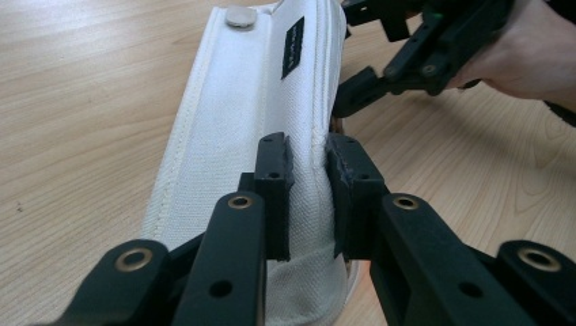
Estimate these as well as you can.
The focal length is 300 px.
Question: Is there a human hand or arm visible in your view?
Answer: Yes, part of a person's hand or arm is visible on the right side.

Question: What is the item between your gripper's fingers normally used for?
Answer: It looks like a pouch or case, which is normally used for holding and carrying small items.

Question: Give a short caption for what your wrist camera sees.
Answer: Two black grippers handling a white fabric pouch

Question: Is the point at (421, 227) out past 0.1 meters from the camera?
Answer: No.

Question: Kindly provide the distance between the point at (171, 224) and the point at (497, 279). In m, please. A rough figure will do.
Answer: 0.15

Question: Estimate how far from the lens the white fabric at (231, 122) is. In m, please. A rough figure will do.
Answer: 0.20

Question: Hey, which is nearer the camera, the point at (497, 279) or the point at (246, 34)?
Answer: point at (497, 279)

